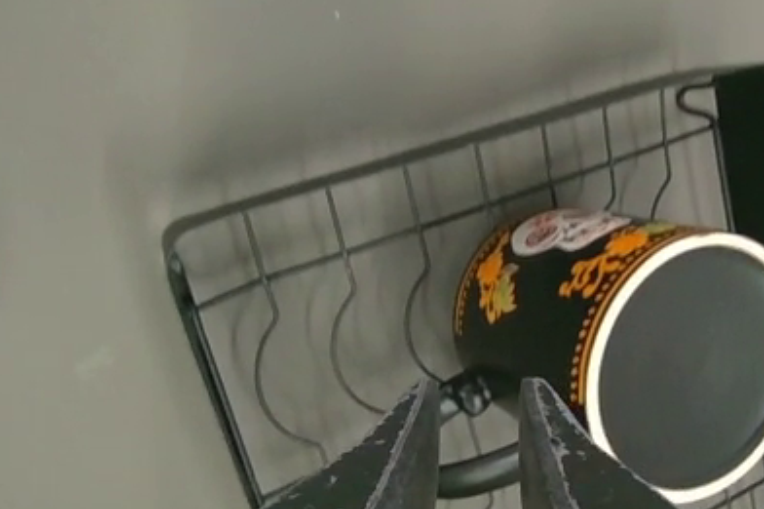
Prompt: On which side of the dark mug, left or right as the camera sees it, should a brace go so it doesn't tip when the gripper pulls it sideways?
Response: left

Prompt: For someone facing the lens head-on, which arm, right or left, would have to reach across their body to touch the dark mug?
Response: right

